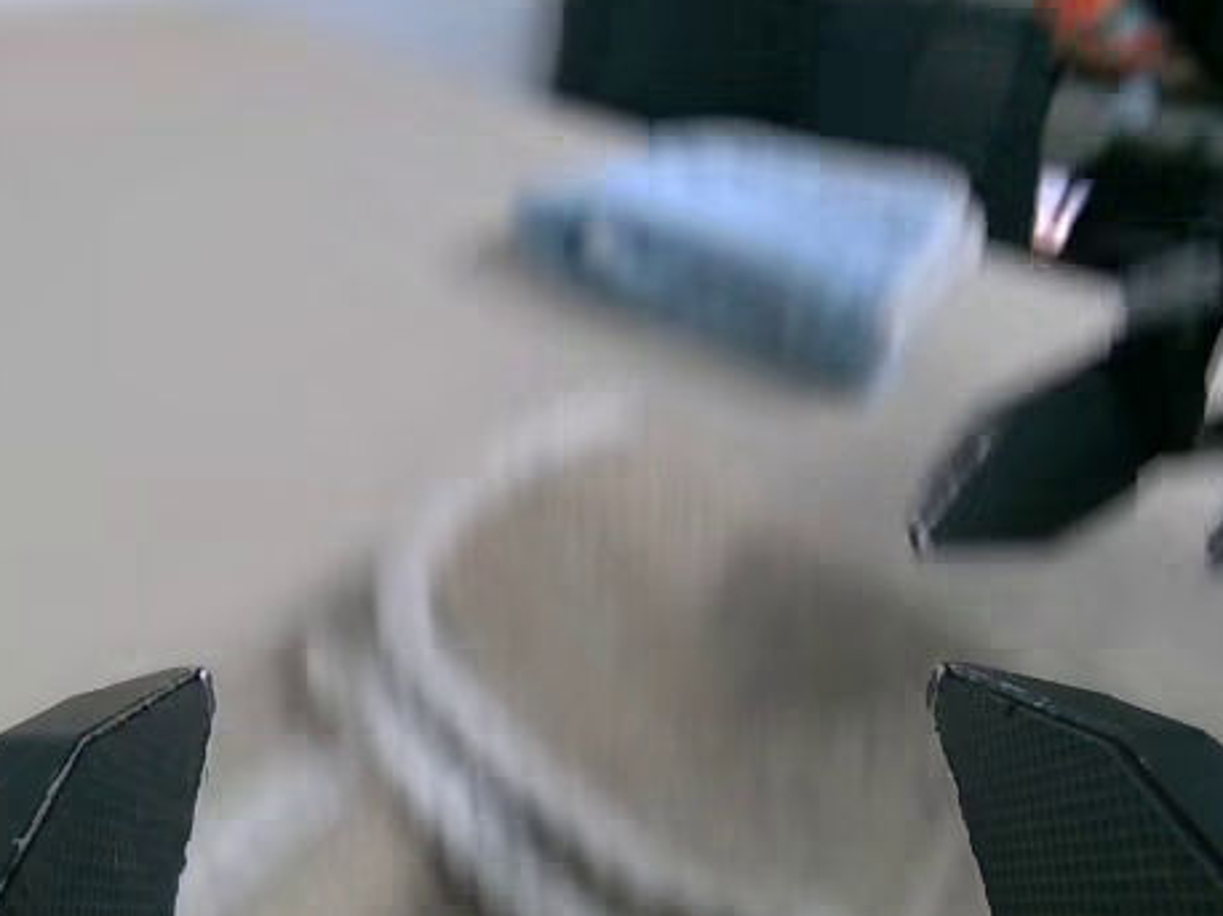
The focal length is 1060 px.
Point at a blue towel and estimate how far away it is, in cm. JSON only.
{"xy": [807, 252], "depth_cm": 37.5}
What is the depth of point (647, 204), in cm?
39.5
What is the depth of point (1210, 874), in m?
0.064
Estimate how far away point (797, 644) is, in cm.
25.0
